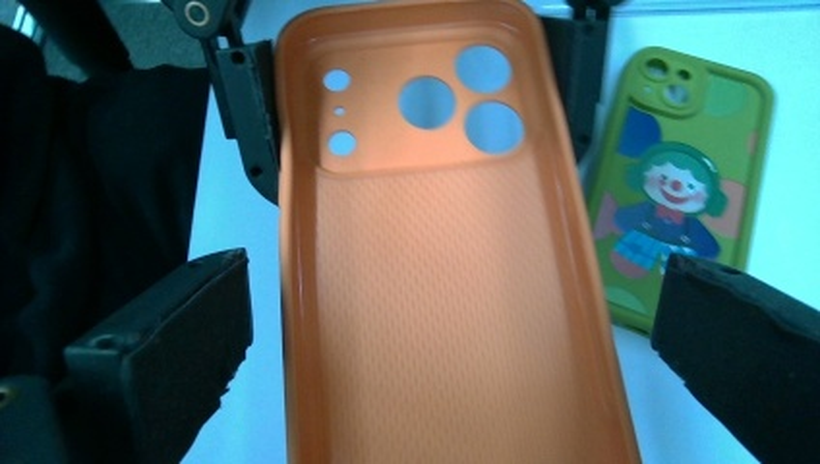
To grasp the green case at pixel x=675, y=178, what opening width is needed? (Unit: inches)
2.9 in
